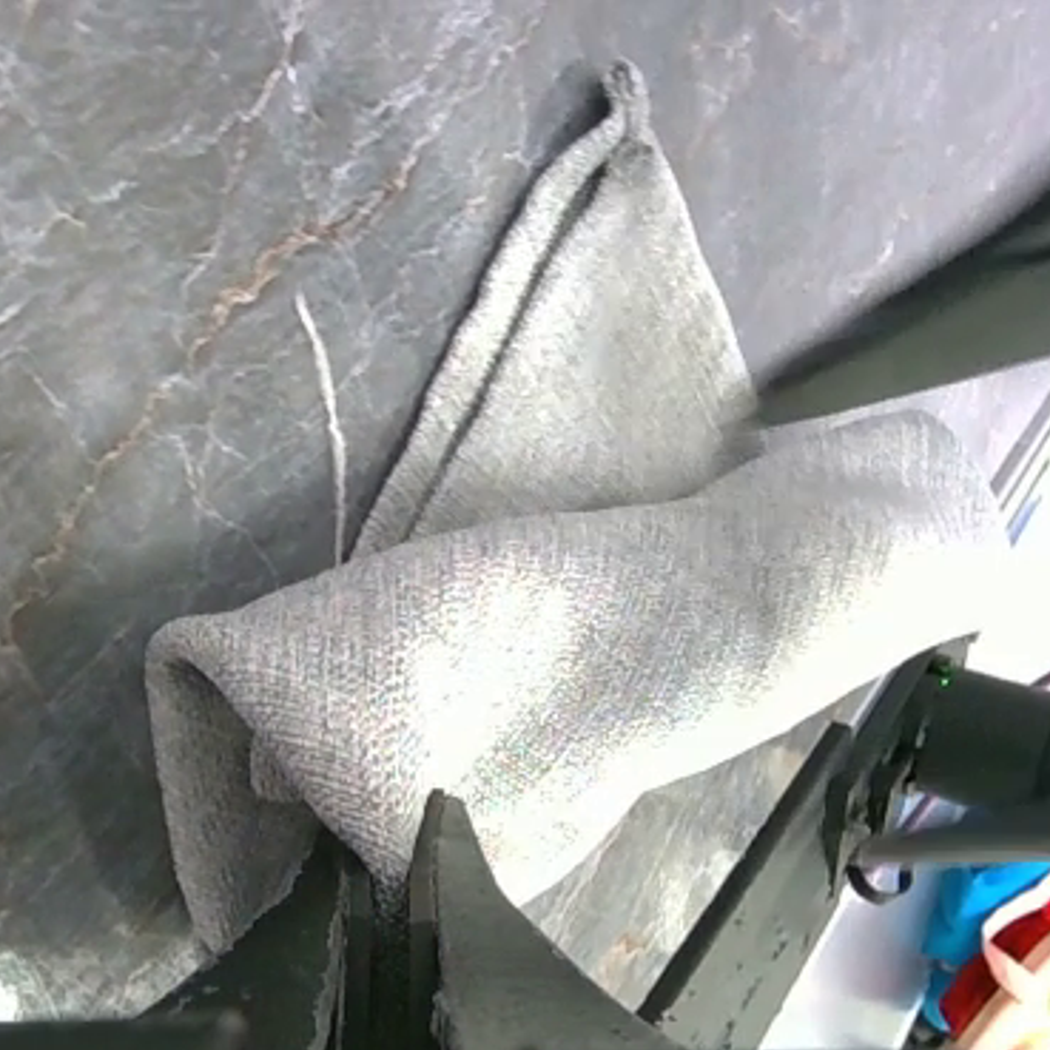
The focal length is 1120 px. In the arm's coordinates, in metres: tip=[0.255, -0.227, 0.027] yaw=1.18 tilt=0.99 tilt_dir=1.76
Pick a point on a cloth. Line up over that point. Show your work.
Cloth: pixel (598, 593)
Spot straight below the gripper: (272, 774)
Gap right in the image ≈ 0.043 m
Gap up in the image ≈ 0.021 m
Image right, in the arm's axes = (cos(yaw), sin(yaw)) = (cos(1.18), sin(1.18)) = (0.381, 0.925)
Image up, in the arm's axes = (-sin(yaw), cos(yaw)) = (-0.925, 0.381)
Move = gap right * image right + gap up * image up = 0.043 * (0.381, 0.925) + 0.021 * (-0.925, 0.381) = (-0.003, 0.048) m
Goal = tip + move = (0.255, -0.227) + (-0.003, 0.048) = (0.252, -0.179) m
Length of the move = sqrt((-0.003)^2 + 0.048^2) = 0.048 m
Lined up before the move (within 0.02 m)? 0.048 >= 0.02, so no
